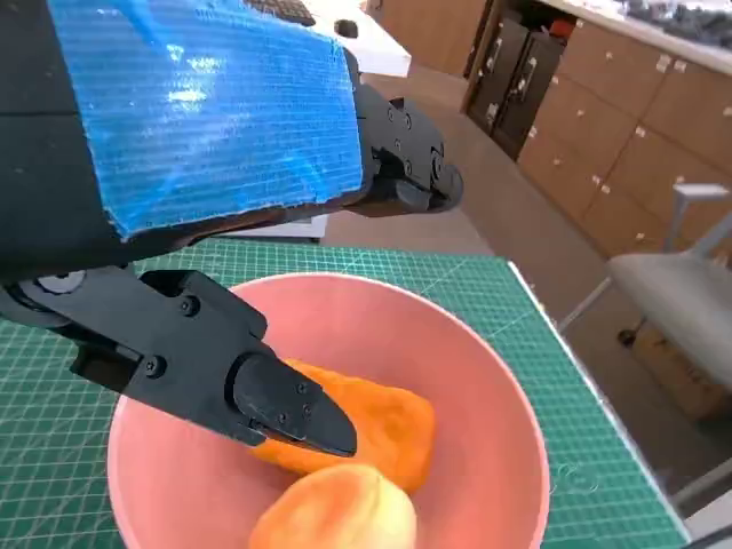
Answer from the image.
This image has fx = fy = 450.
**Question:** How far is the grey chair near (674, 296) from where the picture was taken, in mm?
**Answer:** Measured from the camera, the grey chair near (674, 296) is 1120 mm away.

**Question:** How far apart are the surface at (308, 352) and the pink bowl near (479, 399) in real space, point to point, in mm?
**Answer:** The pink bowl near (479, 399) lies at a distance from the surface at (308, 352) of about 114 mm.

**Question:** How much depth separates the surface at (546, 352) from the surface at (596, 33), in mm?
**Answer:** Subtracting the depth of the surface at (546, 352) from that of the surface at (596, 33) gives 1682 mm.

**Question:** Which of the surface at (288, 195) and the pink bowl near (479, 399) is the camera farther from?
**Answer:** Of the surface at (288, 195) and the pink bowl near (479, 399), the one with the larger depth is the pink bowl near (479, 399).

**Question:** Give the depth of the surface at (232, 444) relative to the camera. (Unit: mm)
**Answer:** In this image, the depth of the surface at (232, 444) is roughly 249 mm.

